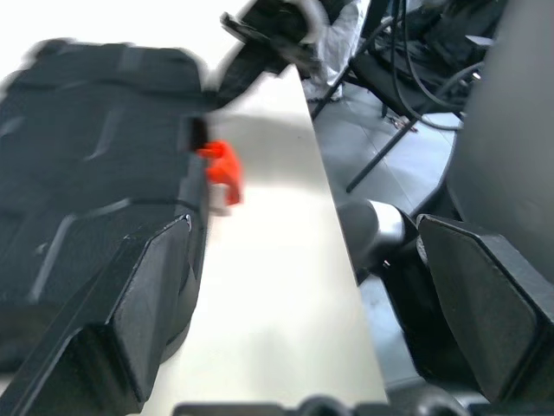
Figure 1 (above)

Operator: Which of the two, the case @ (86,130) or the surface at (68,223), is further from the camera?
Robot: Farther: the case @ (86,130)
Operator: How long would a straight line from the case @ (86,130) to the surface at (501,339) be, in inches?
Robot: About 8.6 inches apart.
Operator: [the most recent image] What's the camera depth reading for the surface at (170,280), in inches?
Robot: Maybe 3.4 inches.
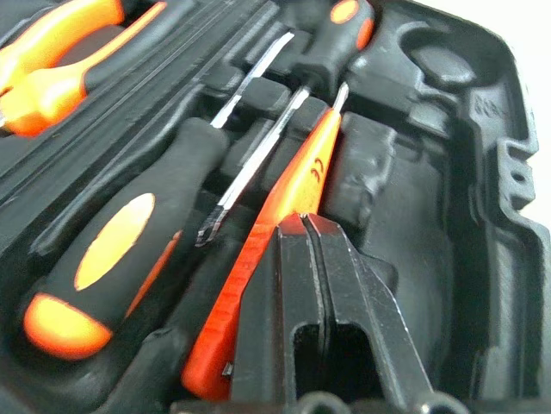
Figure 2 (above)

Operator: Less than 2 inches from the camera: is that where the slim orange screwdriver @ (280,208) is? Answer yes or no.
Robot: No
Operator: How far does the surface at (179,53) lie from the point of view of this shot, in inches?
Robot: Somewhere near 5.4 inches.
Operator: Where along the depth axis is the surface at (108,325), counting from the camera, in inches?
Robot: Roughly 3.2 inches.
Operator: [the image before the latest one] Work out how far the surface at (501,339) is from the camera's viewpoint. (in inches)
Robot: I'd estimate 2.7 inches.
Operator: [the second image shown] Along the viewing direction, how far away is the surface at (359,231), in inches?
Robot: Around 4.5 inches.
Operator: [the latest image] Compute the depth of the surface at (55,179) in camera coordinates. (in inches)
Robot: That's 3.7 inches.
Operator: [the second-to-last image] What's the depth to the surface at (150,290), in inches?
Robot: 2.9 inches, roughly.
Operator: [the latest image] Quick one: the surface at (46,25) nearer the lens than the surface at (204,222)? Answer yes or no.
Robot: No
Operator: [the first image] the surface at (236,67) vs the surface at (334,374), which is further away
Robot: The surface at (236,67) is the more distant one.
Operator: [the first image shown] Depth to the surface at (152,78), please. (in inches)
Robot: About 9.9 inches from the camera.
